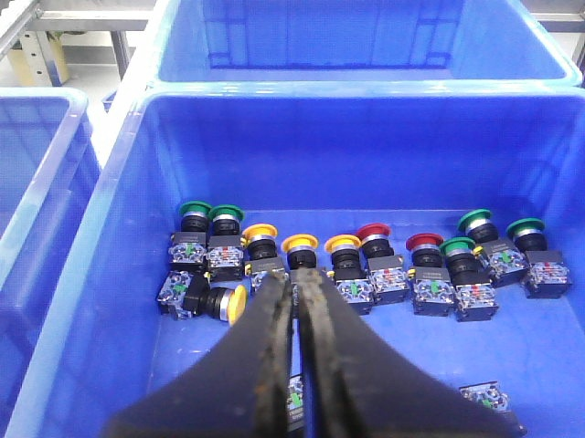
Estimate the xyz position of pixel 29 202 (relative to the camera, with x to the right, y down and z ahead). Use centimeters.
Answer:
(-18.3, 0.1, 31.6)

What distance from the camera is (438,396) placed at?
6.1 centimetres

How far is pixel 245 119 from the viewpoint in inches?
16.66

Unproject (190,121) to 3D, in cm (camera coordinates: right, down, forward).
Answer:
(-9.6, -7.4, 42.3)

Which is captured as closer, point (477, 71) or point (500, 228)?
point (500, 228)

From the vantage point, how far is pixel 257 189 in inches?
19.25

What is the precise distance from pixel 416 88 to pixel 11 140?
15.12 inches

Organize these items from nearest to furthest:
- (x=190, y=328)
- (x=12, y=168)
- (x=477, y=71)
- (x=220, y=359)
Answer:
(x=220, y=359), (x=190, y=328), (x=12, y=168), (x=477, y=71)

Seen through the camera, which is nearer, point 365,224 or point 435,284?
point 435,284

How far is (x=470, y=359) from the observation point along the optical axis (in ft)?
1.330

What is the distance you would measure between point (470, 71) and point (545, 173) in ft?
0.735

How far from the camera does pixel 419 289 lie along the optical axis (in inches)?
16.80

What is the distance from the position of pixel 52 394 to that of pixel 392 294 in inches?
11.57

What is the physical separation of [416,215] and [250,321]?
458 mm

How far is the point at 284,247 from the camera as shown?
45.8cm

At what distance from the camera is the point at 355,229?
0.503m

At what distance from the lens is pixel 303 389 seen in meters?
0.110

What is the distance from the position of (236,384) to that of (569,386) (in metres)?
0.427

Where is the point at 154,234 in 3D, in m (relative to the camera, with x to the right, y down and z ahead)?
(-0.125, 0.030, 0.406)

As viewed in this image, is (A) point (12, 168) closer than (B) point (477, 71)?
Yes

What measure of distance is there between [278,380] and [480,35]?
0.655 m

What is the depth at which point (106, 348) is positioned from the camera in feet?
0.980

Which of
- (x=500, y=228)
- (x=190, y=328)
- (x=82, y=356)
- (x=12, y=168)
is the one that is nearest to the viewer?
(x=82, y=356)
